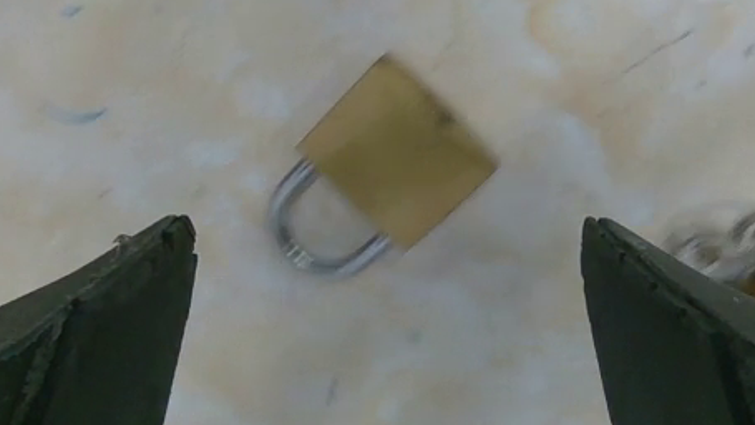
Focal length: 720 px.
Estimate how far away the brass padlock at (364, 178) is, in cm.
17.9
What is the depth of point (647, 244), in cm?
12.9
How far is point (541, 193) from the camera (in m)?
0.17
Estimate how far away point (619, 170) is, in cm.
16.8
